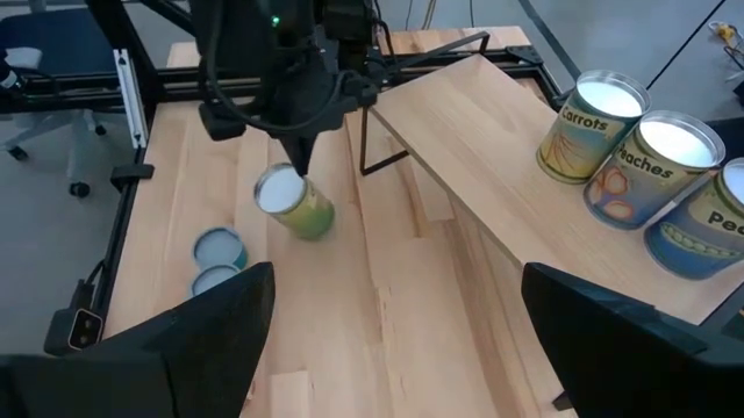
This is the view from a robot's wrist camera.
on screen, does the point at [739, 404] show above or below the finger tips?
Below.
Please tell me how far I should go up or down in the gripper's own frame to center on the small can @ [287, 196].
0.08 meters down.
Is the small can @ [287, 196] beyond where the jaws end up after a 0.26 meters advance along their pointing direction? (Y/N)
Y.
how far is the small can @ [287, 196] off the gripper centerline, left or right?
0.11 meters to the left.
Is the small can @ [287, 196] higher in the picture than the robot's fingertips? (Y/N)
Y.
